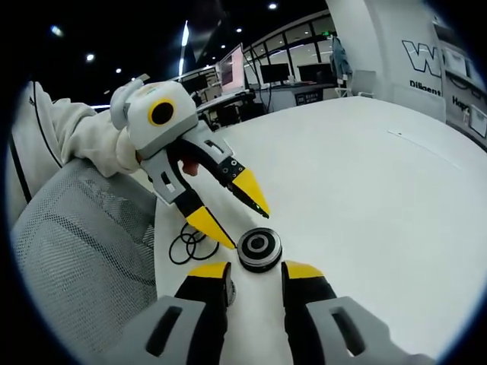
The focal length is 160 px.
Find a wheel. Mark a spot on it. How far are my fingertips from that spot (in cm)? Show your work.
Where the fingertips would meet: at (255, 261), depth ~ 12.5 cm
Wheel: at (259, 249), depth ~ 13.5 cm
Ahead = object depth - fingertip depth = 13.5 - 12.5 = 1.0 cm
Right of the fingertips ~ 0.3 cm
Down from the fingertips ~ -0.7 cm
Straight-line distance = sqrt(ahead**2 + right**2 + down**2) = sqrt(1.0**2 + 0.3**2 + (-0.7)**2) = 1.3 cm
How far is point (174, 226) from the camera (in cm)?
21.6
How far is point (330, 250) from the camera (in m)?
0.134
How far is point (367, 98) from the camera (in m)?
0.701
